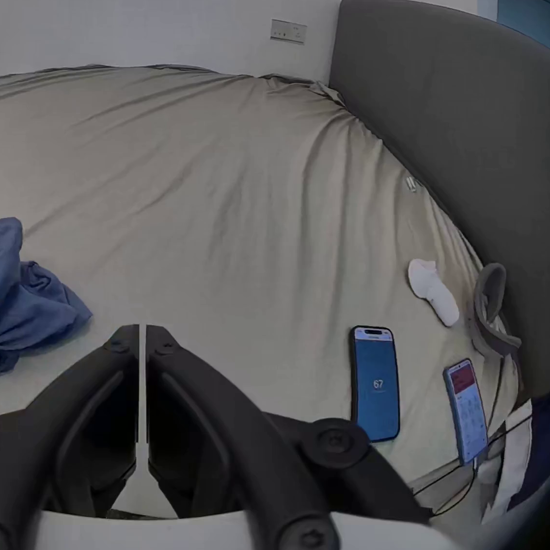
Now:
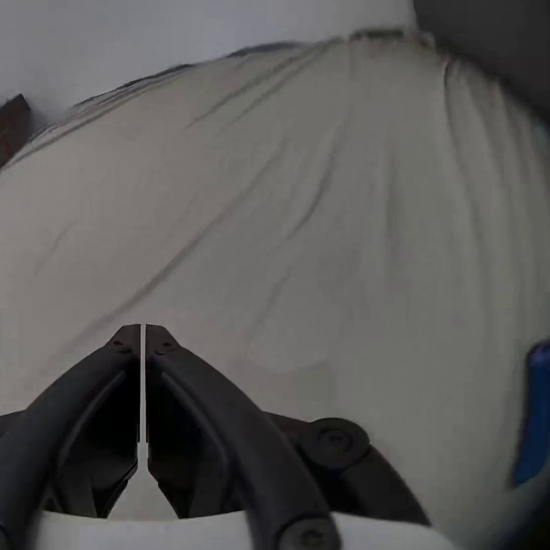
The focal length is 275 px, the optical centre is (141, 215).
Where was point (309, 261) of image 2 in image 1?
[141, 233]
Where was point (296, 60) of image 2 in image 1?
[201, 85]
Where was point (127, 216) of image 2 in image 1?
[11, 182]
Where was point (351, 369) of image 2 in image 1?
[159, 312]
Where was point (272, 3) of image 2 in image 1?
[198, 31]
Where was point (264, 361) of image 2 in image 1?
[90, 296]
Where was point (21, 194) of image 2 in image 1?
out of view
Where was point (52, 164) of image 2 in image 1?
out of view
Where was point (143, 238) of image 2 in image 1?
[19, 200]
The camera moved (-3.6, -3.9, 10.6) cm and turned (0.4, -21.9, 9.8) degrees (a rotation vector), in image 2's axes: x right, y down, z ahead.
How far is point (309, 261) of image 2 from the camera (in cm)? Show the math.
Match in image 1: (141, 233)
Lens distortion: too large to triangulate
Depth ≈ 28.5 cm
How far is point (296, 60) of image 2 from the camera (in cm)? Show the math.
Match in image 1: (201, 85)
Lens distortion: too large to triangulate
Depth ≈ 79.3 cm
